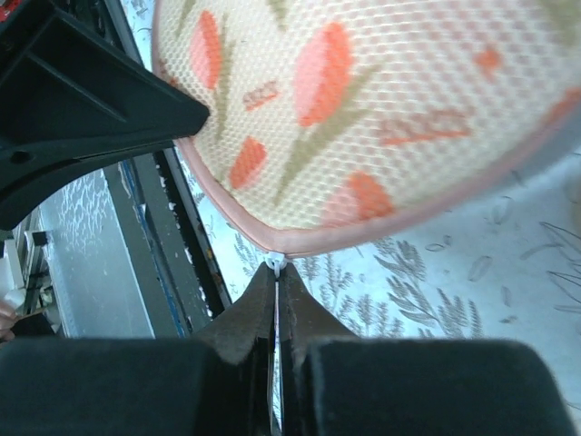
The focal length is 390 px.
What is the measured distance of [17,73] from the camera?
16.1 cm

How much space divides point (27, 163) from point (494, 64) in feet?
0.582

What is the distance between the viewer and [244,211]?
142mm

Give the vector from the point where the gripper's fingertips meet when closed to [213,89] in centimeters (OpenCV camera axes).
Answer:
(-2.7, -7.3, 1.2)

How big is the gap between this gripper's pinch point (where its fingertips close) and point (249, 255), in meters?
0.121

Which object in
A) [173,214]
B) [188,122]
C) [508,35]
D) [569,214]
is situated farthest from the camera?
[173,214]

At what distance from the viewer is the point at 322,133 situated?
12.1 cm

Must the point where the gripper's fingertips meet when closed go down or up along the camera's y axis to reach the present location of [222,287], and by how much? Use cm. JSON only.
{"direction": "down", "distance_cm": 3.3}

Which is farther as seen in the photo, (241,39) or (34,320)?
(34,320)

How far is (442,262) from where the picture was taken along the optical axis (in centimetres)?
16.7

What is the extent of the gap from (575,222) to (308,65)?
102mm

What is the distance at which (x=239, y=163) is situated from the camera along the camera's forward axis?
0.487 ft

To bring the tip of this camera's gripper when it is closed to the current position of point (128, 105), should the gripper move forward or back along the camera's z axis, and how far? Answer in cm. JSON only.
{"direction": "forward", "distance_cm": 2.1}

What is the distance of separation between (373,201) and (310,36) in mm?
56

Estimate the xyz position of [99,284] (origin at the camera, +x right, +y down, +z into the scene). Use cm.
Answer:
(-26.0, 9.1, 52.2)

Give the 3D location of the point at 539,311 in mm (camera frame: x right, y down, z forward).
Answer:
(89, 33, 142)

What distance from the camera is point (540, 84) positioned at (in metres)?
0.094

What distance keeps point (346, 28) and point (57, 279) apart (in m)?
0.769

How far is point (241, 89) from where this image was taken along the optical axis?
14.9 cm

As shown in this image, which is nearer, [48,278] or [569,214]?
[569,214]

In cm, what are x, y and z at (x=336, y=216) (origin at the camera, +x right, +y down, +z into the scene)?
(1.3, 0.0, 11.7)

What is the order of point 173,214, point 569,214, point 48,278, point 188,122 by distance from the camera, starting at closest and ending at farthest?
1. point 569,214
2. point 188,122
3. point 173,214
4. point 48,278

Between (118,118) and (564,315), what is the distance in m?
0.189

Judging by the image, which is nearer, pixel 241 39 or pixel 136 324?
pixel 241 39

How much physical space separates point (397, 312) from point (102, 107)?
16.2 centimetres

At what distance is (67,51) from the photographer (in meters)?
0.173

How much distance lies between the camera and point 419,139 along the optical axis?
0.103m
